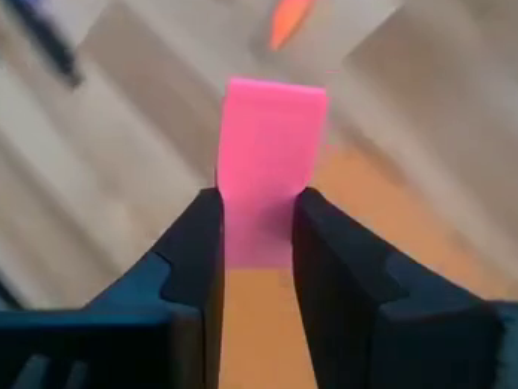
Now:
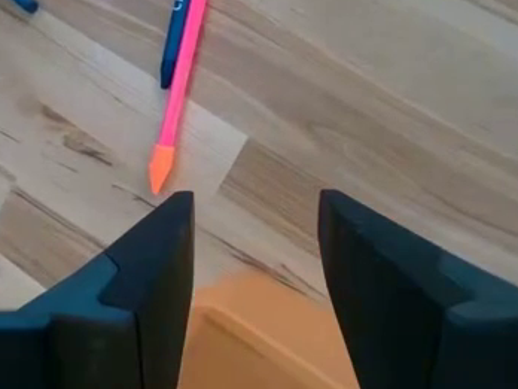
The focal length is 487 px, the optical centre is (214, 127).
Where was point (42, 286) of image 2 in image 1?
[131, 107]
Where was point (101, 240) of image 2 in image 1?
[207, 80]
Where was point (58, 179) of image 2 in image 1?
[167, 1]
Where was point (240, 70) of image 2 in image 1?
out of view
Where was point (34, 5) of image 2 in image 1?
out of view
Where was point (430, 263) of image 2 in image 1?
on the gripper
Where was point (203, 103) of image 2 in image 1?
out of view
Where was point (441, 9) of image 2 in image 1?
out of view
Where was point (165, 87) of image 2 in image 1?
out of view
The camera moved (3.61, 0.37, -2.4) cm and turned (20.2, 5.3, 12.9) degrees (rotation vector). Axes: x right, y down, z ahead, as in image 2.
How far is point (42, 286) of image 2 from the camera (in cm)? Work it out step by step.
Match in image 1: (131, 107)
Lens distortion: small
Corrected for the turn = (131, 107) rotated by (-20.2, -5.3, -12.9) degrees = (95, 311)
Parallax in x = 95 − 42 = 53 px
Pixels from centre = 95 − 214 = -119 px
Depth = (focal length × move right − pixels from centre × move ahead) / parallax = (487 × 3.61 − (-119) × (-2.4)) / 53 = (1758.07 − 285.6) / 53 = 1472.47 / 53 = 27.8 cm
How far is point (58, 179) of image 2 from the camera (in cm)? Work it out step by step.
Match in image 1: (167, 1)
Lens distortion: small
Corrected for the turn = (167, 1) rotated by (-20.2, -5.3, -12.9) degrees = (115, 192)
Parallax in x = 115 − 58 = 57 px
Pixels from centre = 115 − 214 = -99 px
Depth = (focal length × move right − pixels from centre × move ahead) / parallax = (487 × 3.61 − (-99) × (-2.4)) / 57 = (1758.07 − 237.6) / 57 = 1520.47 / 57 = 26.7 cm
